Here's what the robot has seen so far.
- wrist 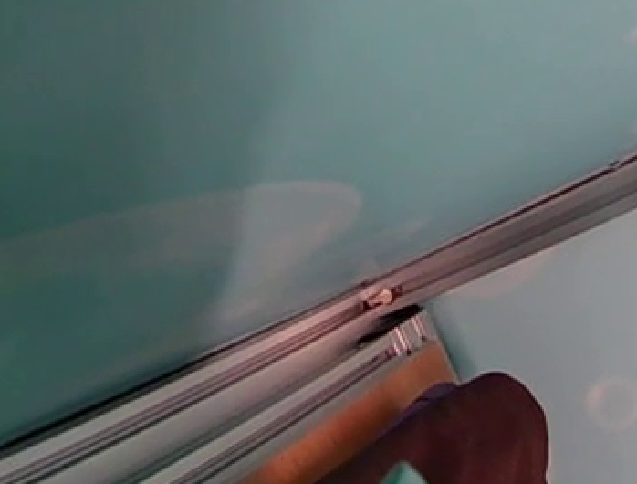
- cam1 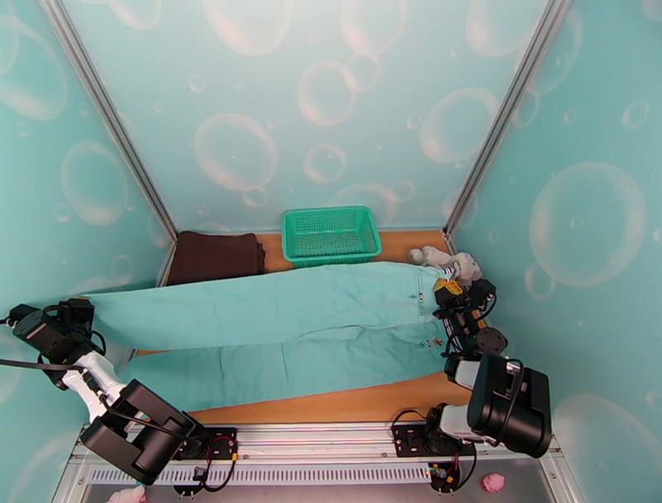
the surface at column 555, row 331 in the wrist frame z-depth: 61.3 cm
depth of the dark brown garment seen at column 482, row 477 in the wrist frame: 47.5 cm
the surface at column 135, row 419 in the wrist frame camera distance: 43.4 cm
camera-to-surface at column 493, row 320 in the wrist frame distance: 64.0 cm
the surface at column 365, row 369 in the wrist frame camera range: 57.1 cm
